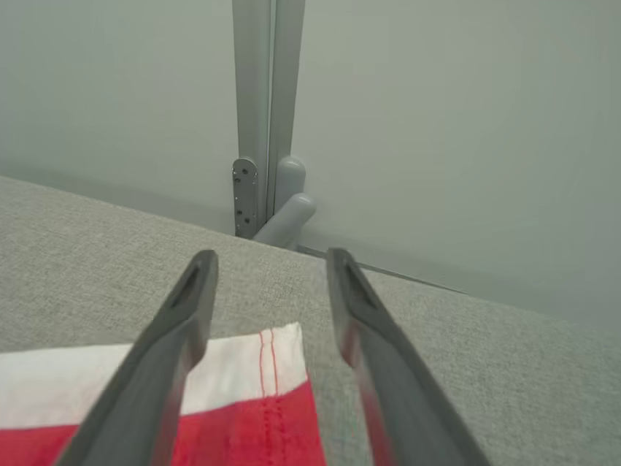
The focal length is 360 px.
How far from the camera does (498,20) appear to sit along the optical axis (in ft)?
1.09

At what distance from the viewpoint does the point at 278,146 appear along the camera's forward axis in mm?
462

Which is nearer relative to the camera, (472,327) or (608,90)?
(472,327)

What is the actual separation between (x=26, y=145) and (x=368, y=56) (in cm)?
53.8

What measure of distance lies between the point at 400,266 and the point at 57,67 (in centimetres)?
54.5

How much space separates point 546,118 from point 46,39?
57.0cm

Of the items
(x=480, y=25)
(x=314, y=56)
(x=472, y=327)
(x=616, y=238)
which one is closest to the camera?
(x=472, y=327)

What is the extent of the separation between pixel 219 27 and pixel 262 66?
0.198 ft

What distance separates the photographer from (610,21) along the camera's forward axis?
1.050 ft

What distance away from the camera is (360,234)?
20.94 inches

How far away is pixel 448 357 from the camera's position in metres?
0.18

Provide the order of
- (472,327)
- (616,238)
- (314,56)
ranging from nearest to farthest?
1. (472,327)
2. (314,56)
3. (616,238)

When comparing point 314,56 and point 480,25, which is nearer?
point 480,25

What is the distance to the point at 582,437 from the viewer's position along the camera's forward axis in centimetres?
17.1

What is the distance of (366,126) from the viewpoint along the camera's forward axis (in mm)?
423

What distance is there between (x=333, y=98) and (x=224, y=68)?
12.7 cm

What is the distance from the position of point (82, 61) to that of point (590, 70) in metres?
0.54

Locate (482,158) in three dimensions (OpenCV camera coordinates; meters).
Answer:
(0.187, -0.081, 0.423)

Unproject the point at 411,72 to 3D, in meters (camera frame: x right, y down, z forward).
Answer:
(0.100, -0.160, 0.375)

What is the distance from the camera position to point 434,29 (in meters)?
0.35

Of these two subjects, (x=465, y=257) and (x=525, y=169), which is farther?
(x=465, y=257)

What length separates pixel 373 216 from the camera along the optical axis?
506 mm

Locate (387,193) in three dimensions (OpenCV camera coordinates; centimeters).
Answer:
(9.6, -5.0, 47.7)
